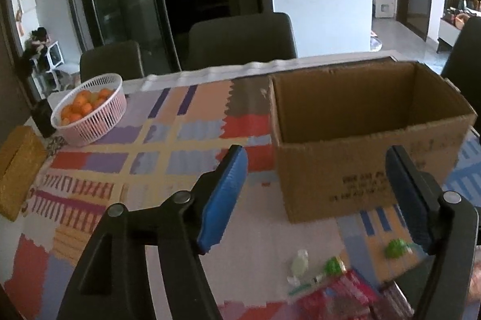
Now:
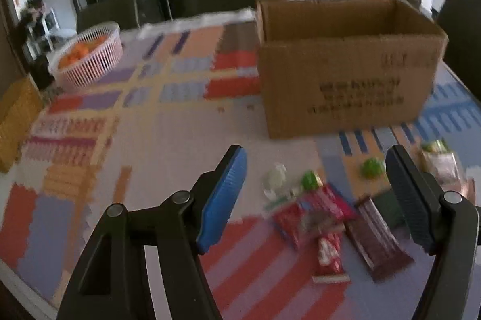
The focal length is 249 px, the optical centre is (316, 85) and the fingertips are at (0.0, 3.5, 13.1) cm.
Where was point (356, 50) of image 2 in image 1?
[382, 143]
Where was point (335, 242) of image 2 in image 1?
out of view
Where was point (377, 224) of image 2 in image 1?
[401, 304]
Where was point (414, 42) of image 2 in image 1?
[441, 127]
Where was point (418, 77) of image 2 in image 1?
[444, 155]
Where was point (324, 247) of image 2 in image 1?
out of view
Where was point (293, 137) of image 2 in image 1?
[313, 219]
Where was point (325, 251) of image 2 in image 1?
out of view
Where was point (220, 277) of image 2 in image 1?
out of view
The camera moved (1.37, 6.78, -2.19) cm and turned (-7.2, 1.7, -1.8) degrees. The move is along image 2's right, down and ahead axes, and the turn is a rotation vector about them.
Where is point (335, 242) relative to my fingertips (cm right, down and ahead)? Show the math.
Match in image 1: out of view, so can't triangulate
Estimated depth ≈ 21.3 cm
Right of the camera ≈ 1.9 cm
Down from the camera ≈ 15.9 cm
Offset = (right, down, depth) − fingertips = (1.9, 15.9, 21.3) − (0.0, 3.5, 13.1) = (1.9, 12.4, 8.2) cm
If I closed now, would that point be between the fingertips? no
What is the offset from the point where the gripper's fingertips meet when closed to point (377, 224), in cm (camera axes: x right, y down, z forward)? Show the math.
Match in image 1: (401, 304)
Lens distortion: too large to triangulate
Estimated depth ≈ 22.4 cm
Right of the camera ≈ 6.4 cm
Down from the camera ≈ 14.5 cm
Offset = (right, down, depth) − fingertips = (6.4, 14.5, 22.4) − (0.0, 3.5, 13.1) = (6.4, 11.0, 9.3) cm
If I closed now, would that point be between the fingertips? no
